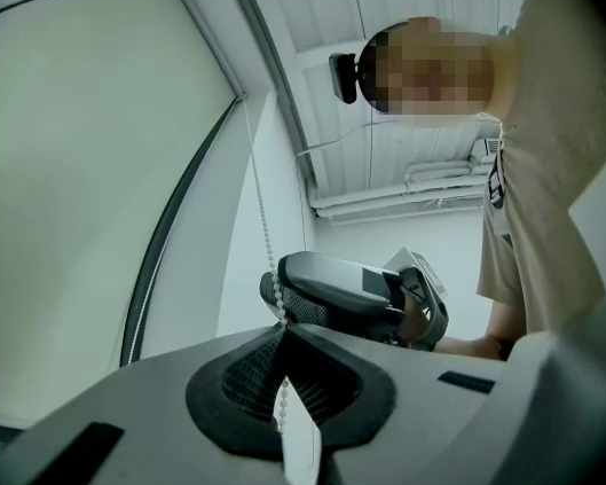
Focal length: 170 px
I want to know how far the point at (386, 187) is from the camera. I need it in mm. approximately 1569 millimetres
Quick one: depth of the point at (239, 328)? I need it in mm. approximately 309 millimetres
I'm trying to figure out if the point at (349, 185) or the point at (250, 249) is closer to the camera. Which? the point at (250, 249)
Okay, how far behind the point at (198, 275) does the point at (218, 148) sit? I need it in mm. approximately 263 millimetres
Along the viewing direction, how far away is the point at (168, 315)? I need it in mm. approximately 288 millimetres
